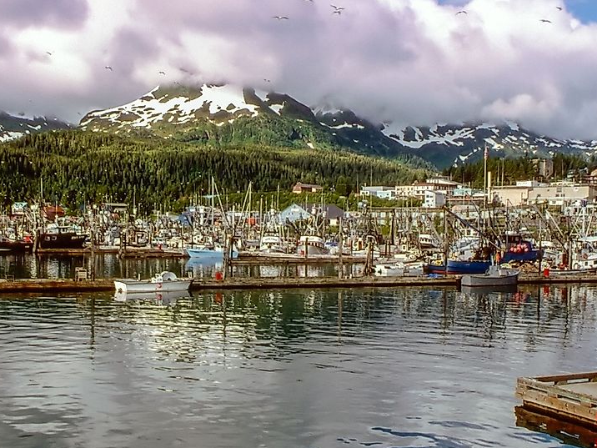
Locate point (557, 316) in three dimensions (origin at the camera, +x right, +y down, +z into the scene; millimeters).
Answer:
(22365, 8154, 64589)

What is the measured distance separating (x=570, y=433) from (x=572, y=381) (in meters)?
6.12

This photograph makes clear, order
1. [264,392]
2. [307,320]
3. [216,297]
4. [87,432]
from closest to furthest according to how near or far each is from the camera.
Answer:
[87,432] → [264,392] → [307,320] → [216,297]

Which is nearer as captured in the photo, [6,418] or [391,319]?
[6,418]

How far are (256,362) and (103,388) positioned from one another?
10.2m

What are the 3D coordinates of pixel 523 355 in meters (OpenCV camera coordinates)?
(13.75, 8.18, 45.44)

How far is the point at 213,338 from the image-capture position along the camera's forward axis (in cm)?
4876

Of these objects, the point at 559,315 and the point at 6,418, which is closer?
the point at 6,418

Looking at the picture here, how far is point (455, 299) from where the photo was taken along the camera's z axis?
74200 millimetres

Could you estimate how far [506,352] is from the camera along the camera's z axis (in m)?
46.3

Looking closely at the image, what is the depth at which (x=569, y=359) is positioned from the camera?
4463 cm

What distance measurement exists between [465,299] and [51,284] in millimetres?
42324

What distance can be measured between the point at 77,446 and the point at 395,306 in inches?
1814

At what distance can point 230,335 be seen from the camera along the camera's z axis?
49.8 m

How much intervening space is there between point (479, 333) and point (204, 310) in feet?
75.3

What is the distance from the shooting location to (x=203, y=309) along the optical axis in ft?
205

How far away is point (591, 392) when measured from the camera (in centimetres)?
3100

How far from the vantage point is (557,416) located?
99.6 feet

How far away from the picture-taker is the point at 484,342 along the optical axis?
4976 centimetres

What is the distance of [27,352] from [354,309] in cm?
3192

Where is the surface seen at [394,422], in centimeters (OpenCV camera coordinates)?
(387, 807, 2929)

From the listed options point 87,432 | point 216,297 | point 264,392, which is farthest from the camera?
point 216,297
